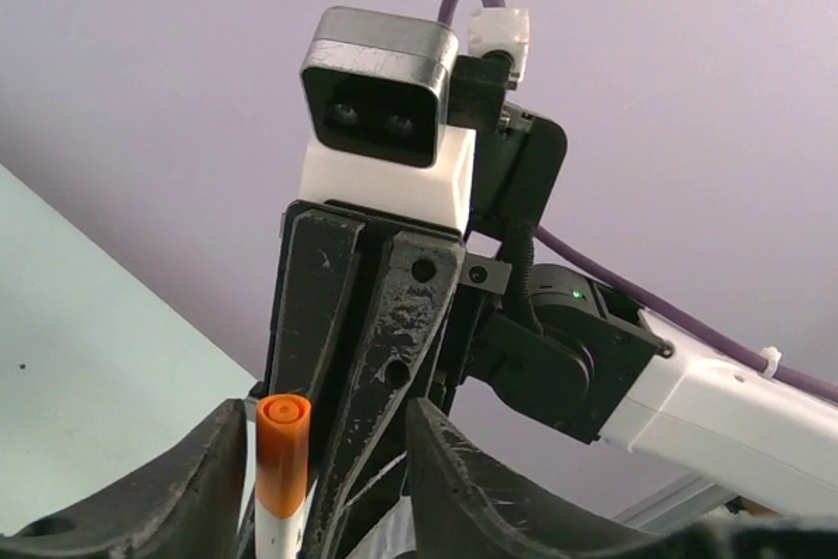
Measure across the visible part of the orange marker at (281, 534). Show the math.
True size ≈ 1.2 cm
Endpoints: (256, 534), (302, 535)
Size in the image = sqrt((302 - 256)^2 + (535 - 534)^2) = 46 px
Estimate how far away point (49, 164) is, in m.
0.645
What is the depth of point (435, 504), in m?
0.120
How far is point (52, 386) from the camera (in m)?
0.465
